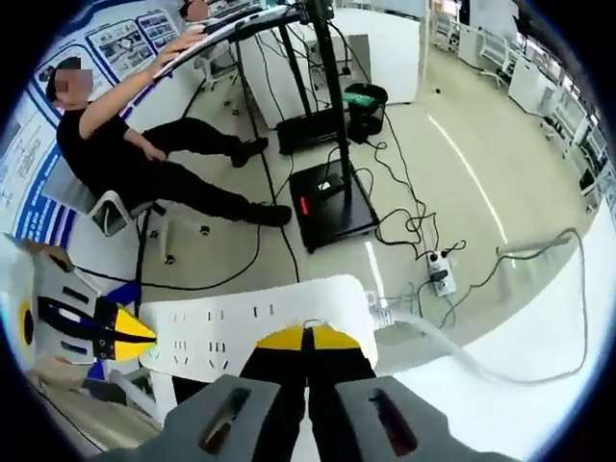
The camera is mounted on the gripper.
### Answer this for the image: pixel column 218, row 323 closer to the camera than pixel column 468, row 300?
yes

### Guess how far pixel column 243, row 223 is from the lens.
approximately 110.9 centimetres

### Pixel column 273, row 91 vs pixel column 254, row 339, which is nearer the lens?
pixel column 254, row 339

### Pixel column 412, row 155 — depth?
approximately 103.7 centimetres

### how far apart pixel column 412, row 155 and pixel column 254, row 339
approximately 125.5 centimetres

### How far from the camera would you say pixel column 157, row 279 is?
approximately 110.4 centimetres

